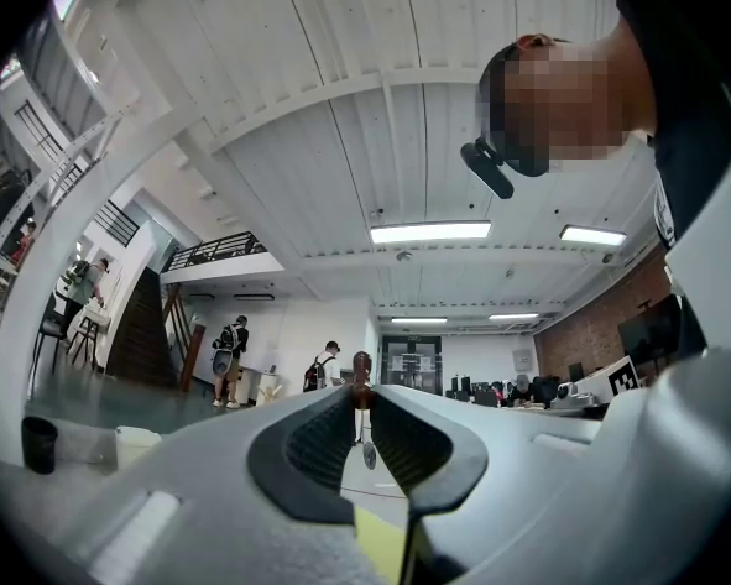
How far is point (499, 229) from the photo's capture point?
214.9 centimetres

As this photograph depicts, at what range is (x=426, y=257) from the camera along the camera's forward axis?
2668mm

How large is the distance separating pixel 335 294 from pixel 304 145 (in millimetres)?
3106

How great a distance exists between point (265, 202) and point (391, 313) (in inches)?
148.10

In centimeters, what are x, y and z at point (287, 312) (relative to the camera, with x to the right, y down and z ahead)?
(-184.4, 46.7, 419.8)

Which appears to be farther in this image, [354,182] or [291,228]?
[291,228]

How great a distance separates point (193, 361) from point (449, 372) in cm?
638.2

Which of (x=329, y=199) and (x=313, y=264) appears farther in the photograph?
(x=313, y=264)

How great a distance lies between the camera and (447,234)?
1790 mm

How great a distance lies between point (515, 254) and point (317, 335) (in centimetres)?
389.1

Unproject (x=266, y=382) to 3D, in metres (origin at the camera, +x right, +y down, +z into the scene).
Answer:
(-1.873, 1.716, 3.075)

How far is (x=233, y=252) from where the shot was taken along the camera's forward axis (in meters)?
4.142

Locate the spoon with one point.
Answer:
(360, 362)

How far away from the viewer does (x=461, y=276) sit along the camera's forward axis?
324.2 centimetres

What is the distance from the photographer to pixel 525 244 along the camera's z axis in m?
2.280

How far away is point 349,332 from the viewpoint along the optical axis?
148.11 inches

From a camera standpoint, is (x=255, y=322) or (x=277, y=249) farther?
(x=255, y=322)

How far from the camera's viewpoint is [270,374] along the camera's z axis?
3.320m
